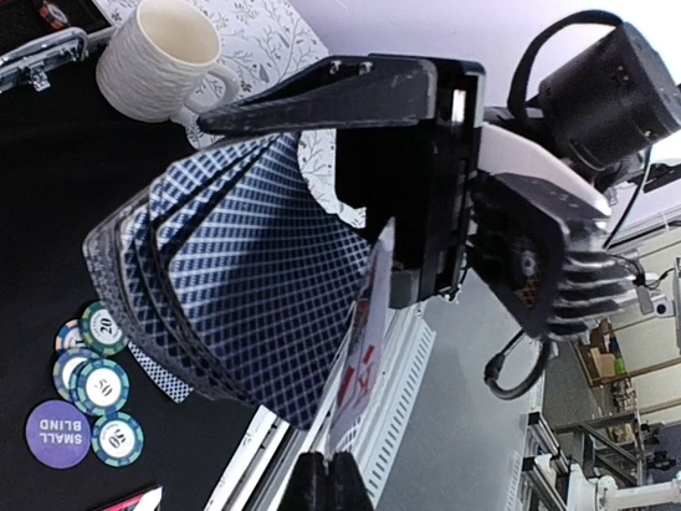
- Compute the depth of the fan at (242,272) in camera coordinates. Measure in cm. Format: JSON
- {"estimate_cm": 10.6}
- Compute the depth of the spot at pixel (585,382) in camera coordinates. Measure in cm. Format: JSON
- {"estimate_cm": 400.8}
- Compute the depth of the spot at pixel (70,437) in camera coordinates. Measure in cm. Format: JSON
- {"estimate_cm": 22.5}
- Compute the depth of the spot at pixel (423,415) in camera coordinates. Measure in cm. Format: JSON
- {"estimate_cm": 52.1}
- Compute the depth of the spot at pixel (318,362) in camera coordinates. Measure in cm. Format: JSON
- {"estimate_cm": 11.4}
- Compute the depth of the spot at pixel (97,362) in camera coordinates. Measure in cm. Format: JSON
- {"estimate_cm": 25.3}
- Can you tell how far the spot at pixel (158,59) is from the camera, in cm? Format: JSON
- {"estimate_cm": 29.6}
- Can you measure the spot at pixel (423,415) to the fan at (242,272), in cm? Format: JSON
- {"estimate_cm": 48.1}
